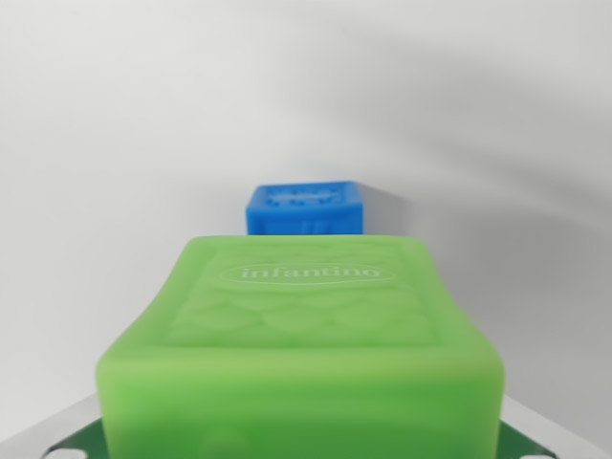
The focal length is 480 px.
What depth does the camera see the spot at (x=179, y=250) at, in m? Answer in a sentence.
The spot at (x=179, y=250) sits 0.273 m from the camera.
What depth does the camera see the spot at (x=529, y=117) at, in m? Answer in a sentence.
The spot at (x=529, y=117) sits 0.251 m from the camera.
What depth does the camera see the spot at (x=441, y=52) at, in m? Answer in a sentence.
The spot at (x=441, y=52) sits 0.242 m from the camera.
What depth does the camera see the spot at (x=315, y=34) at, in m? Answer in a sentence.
The spot at (x=315, y=34) sits 0.241 m from the camera.
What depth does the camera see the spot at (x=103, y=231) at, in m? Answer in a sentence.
The spot at (x=103, y=231) sits 0.270 m from the camera.
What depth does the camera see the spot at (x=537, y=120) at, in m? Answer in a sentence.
The spot at (x=537, y=120) sits 0.251 m from the camera.
